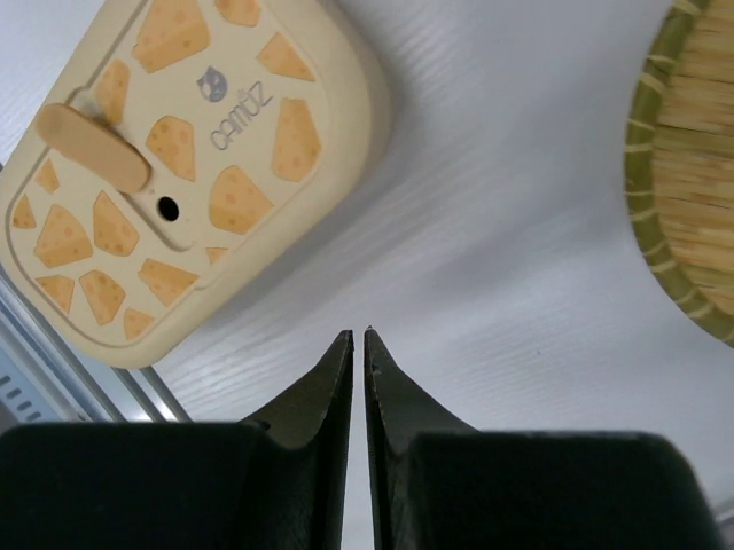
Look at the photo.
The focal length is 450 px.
Operator: How far does the camera sit from the spot at (487, 238)?
Robot: 192 millimeters
Operator: Judging by depth only, is the spot at (531, 300) nearer to the viewer than the spot at (290, 128)?
Robot: no
Operator: Is the spot at (443, 101) or the spot at (582, 416) the nearer one?
Robot: the spot at (443, 101)
Operator: distance camera the spot at (125, 195)
Robot: 176 millimeters
Operator: Would the spot at (330, 122) be more than 70 millimeters from the camera in this shot?
Robot: yes
